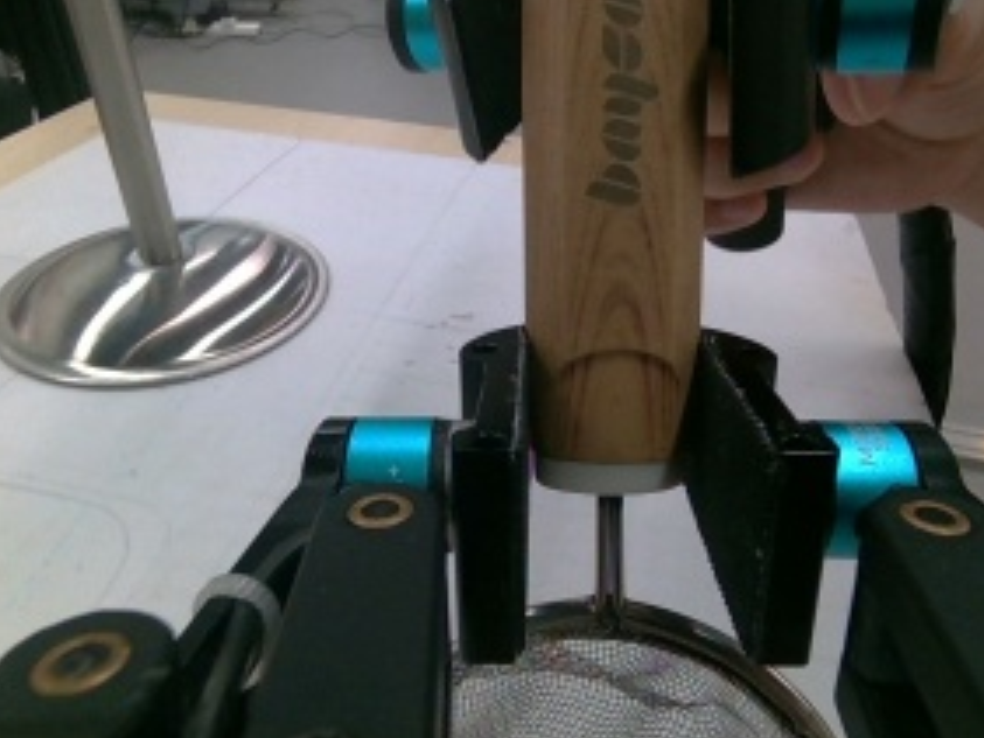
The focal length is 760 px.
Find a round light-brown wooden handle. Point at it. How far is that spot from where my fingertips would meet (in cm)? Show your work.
Where the fingertips would meet: pixel (600, 407), depth: about 11.4 cm
Round light-brown wooden handle: pixel (611, 201), depth: about 9.6 cm
Ahead = object depth - fingertip depth = 9.6 - 11.4 = -1.8 cm
Right of the fingertips: about 0.0 cm
Down from the fingertips: about -2.7 cm
Total distance = sqrt(ahead^2 + right^2 + down^2) = sqrt((-1.8)^2 + 0.0^2 + (-2.7)^2) = 3.2 cm
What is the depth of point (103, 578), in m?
0.235
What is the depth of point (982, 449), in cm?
129.3
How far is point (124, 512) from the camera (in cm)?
25.6
